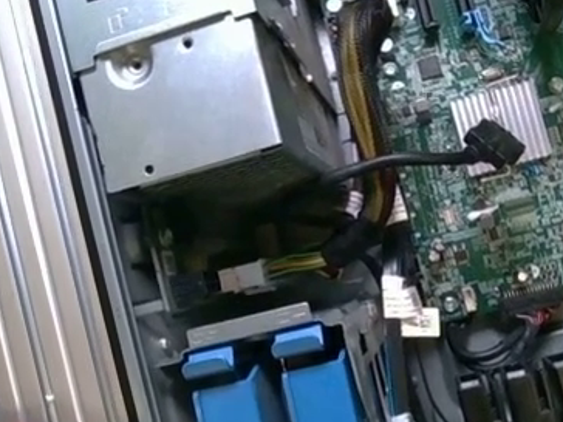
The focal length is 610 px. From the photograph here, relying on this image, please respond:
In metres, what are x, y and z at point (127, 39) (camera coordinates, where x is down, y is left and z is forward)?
(-0.057, 0.051, 0.213)

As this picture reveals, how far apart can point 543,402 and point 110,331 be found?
0.174 m

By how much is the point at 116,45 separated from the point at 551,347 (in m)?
0.262

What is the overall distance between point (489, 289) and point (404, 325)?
7.4 cm

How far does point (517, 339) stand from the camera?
0.301 meters

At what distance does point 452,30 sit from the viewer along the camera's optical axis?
0.332 m

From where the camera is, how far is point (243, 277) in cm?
26.5

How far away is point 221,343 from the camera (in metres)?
0.210

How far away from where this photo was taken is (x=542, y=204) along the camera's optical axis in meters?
0.314

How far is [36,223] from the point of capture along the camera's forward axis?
41.9cm

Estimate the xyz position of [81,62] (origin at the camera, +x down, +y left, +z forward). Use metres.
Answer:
(-0.050, 0.067, 0.216)

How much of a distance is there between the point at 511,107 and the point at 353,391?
187 millimetres

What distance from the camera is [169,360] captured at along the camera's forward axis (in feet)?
0.710

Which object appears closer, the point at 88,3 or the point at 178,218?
the point at 88,3

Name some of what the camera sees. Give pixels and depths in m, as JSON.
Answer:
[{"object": "grey power-supply box", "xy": [183, 48], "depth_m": 0.209}]

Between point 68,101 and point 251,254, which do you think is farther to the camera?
point 251,254

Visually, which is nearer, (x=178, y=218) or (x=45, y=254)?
(x=178, y=218)

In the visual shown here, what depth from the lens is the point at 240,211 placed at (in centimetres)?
30.3
